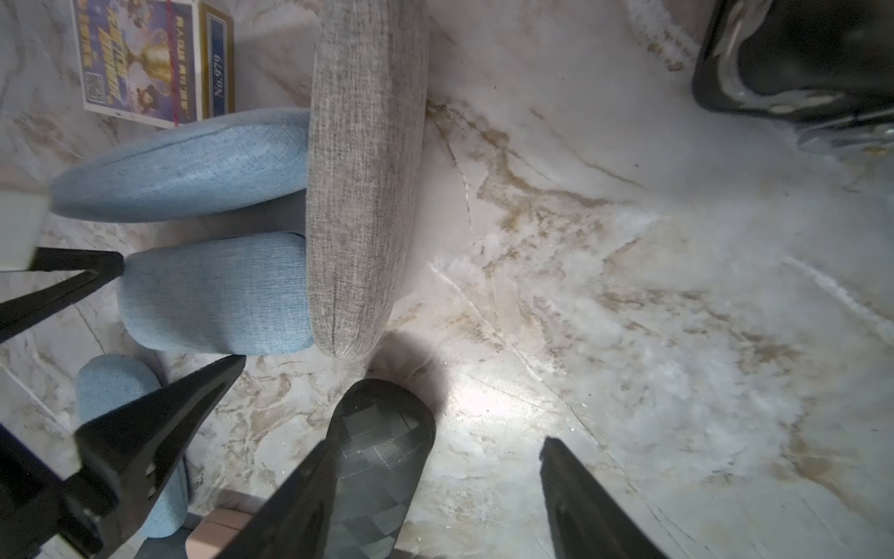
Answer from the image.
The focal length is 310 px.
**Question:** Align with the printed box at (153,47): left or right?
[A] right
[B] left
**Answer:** [B] left

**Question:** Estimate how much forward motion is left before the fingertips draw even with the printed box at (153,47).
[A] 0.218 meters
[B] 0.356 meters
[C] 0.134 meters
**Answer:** [C] 0.134 meters

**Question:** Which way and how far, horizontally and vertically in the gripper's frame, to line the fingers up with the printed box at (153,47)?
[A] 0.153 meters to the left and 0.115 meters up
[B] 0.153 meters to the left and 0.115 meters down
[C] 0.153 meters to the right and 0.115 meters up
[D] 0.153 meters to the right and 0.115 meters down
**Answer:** [A] 0.153 meters to the left and 0.115 meters up

